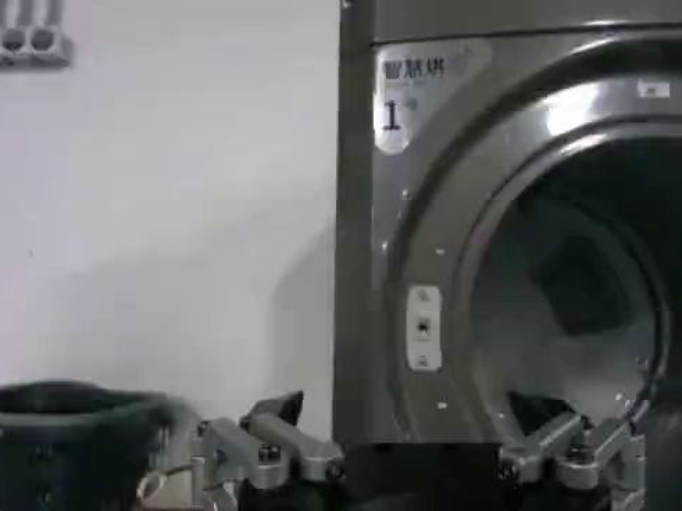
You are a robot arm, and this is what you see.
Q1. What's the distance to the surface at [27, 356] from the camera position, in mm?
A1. 440 millimetres

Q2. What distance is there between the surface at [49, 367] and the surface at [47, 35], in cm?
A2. 32.9 centimetres

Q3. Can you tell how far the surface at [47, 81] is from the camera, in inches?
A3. 19.1 inches

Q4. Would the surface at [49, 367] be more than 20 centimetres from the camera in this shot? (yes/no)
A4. yes

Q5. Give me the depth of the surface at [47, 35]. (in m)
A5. 0.489 metres

